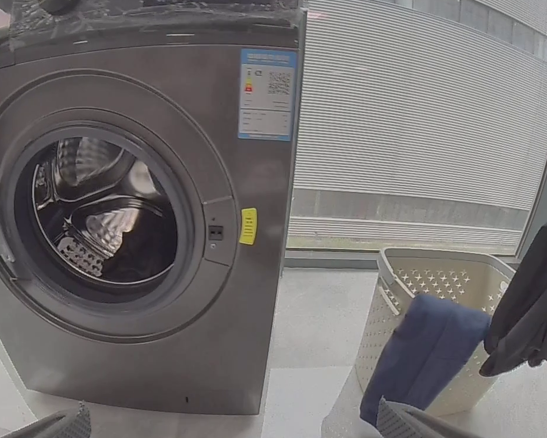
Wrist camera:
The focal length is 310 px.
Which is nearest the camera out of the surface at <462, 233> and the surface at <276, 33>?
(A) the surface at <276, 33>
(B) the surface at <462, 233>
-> A
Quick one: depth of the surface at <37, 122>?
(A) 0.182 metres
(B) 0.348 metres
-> B
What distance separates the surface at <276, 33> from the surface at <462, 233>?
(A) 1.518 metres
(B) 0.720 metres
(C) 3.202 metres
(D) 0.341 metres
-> A
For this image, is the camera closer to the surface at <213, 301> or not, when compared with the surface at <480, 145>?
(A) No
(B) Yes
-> B
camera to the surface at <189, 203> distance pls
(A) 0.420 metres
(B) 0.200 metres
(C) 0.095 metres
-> A
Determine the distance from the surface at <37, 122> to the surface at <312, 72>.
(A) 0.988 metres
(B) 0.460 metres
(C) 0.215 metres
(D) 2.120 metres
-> A
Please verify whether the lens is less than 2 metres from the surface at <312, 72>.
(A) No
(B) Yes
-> B
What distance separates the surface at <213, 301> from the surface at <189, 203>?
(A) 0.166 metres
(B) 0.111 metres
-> A
